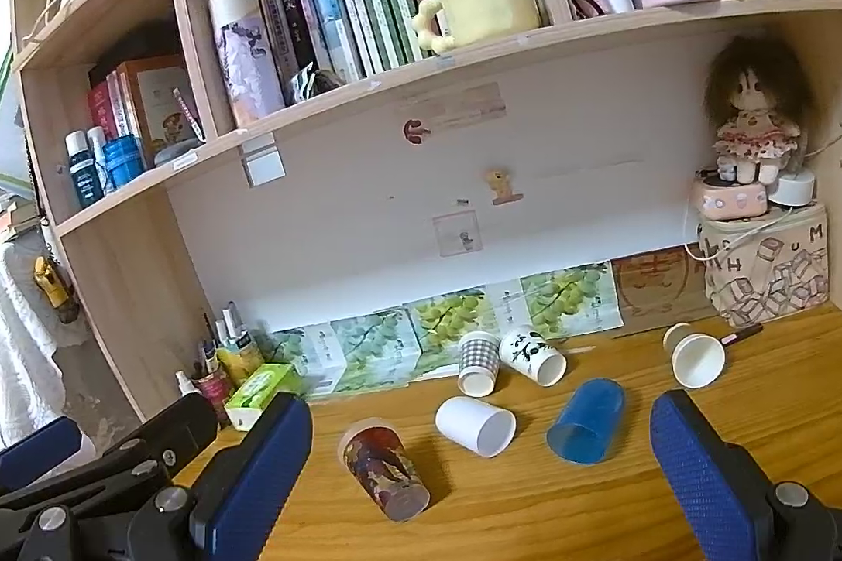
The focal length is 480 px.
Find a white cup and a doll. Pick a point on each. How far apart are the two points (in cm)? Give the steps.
White cup: at (469, 422), depth ≈ 55.2 cm
Doll: at (757, 97), depth ≈ 56.6 cm
Gap in the image plane ≈ 58.7 cm
Depth gap = 56.6 - 55.2 = 1.4 cm
Straight-line distance = √(gap in the image plane² + depth gap²) = √(58.7² + 1.4²) = 58.7 cm
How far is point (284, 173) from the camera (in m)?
0.764
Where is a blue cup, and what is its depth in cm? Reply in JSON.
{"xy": [581, 436], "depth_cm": 48.8}
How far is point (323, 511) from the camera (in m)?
0.513
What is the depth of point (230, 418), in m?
0.715
